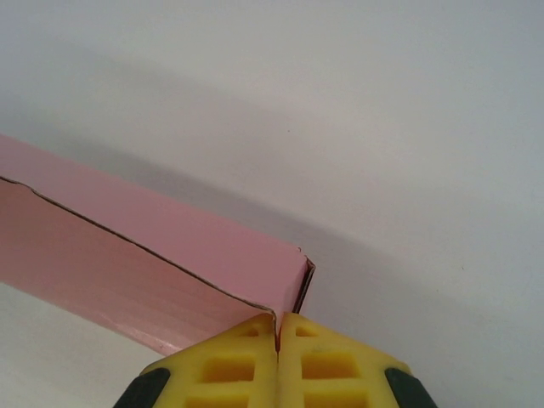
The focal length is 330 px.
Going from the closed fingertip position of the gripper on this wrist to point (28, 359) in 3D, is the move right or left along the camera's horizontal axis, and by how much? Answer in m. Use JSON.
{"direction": "left", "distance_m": 0.137}

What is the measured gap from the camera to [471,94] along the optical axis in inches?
10.89

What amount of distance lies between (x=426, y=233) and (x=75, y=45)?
36.7 cm

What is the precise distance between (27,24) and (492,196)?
47.2 centimetres

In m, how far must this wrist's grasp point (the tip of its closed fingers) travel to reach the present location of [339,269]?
0.118

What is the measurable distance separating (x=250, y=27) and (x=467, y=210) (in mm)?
264

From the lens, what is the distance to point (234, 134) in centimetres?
26.3

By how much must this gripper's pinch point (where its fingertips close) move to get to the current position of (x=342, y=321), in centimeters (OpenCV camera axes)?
(3.8, 3.2, 9.6)

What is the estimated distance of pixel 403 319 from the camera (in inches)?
7.42

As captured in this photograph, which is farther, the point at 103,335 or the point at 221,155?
the point at 221,155

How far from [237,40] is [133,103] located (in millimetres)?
120

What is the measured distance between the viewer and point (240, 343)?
7.4 cm

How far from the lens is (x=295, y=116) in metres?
0.271

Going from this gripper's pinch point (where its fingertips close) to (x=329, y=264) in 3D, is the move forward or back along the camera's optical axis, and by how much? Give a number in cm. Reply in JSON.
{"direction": "forward", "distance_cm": 11.3}

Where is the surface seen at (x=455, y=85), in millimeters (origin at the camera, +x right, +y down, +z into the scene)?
(156, -101, 282)

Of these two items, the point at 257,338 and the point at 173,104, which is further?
the point at 173,104

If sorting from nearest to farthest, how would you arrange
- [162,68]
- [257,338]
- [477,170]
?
[257,338], [477,170], [162,68]

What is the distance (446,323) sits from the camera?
0.611 feet

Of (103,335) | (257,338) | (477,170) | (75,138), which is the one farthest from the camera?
(75,138)

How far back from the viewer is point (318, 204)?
0.229 m

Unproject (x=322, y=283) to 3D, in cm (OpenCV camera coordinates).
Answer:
(3.0, 4.8, 20.1)

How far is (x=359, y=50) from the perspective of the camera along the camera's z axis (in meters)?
0.311

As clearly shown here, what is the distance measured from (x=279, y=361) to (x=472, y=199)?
0.212 m

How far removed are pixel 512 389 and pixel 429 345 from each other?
0.043 meters

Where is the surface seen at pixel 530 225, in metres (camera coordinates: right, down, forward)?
(0.168, 0.014, 0.215)

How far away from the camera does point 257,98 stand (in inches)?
11.13
